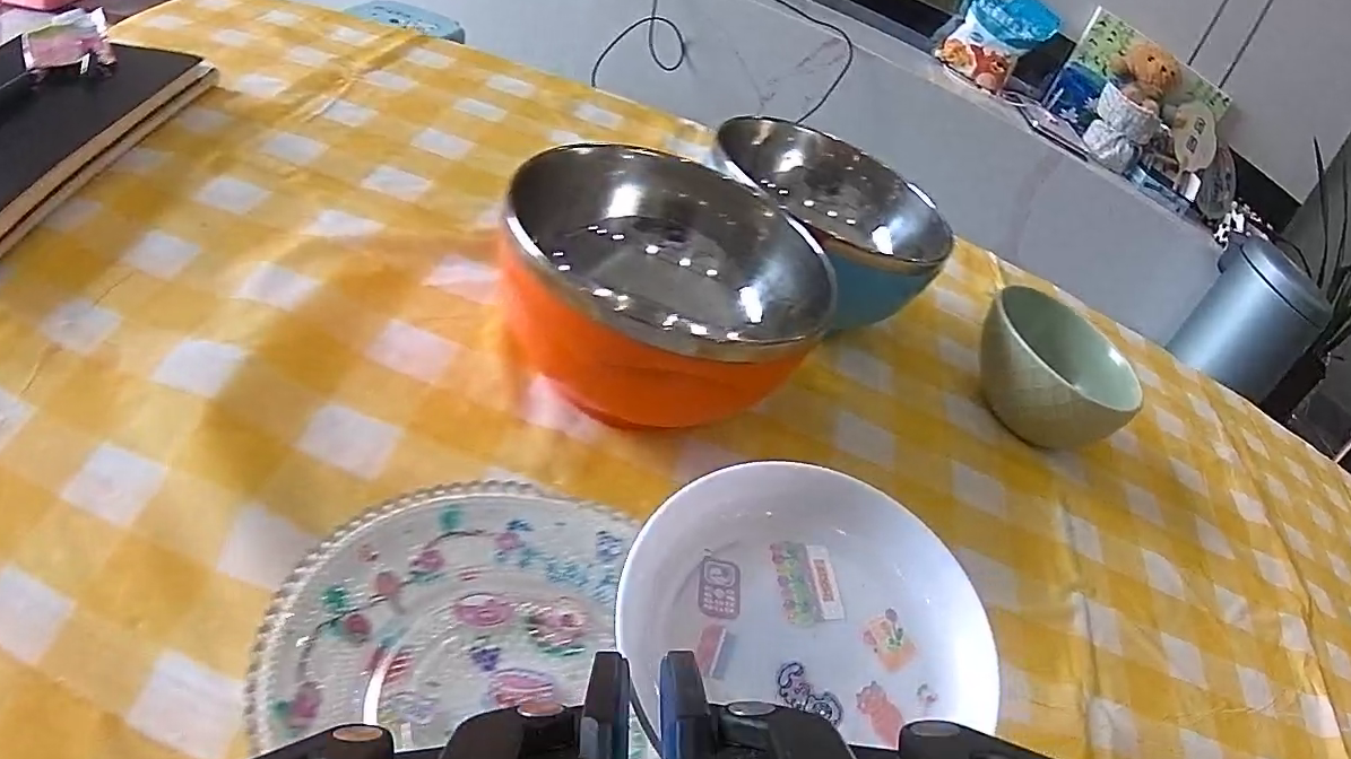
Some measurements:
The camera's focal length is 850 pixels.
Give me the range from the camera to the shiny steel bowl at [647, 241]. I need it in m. 0.346 m
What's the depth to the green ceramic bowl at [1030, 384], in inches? 15.6 in
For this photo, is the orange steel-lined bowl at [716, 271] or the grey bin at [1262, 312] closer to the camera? The orange steel-lined bowl
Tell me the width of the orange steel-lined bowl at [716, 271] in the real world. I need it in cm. 11.7 cm
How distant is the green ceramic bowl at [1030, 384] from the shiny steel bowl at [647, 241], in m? 0.207 m
